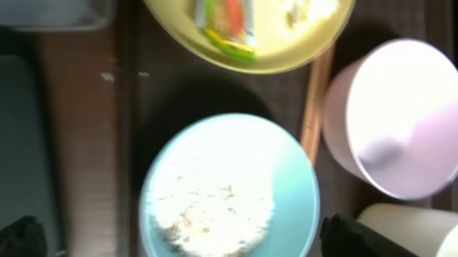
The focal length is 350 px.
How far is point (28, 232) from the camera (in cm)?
8.5
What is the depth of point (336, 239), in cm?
8.0
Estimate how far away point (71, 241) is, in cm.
23.6
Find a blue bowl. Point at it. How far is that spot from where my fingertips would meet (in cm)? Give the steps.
Where the fingertips would meet: pixel (178, 233), depth ≈ 9.5 cm
Blue bowl: pixel (240, 138), depth ≈ 24.2 cm
Ahead = object depth − fingertip depth = 24.2 − 9.5 = 14.7 cm
Right of the fingertips ≈ 4.2 cm
Down from the fingertips ≈ -1.5 cm
Straight-line distance = √(ahead² + right² + down²) = √(14.7² + 4.2² + (-1.5)²) = 15.4 cm
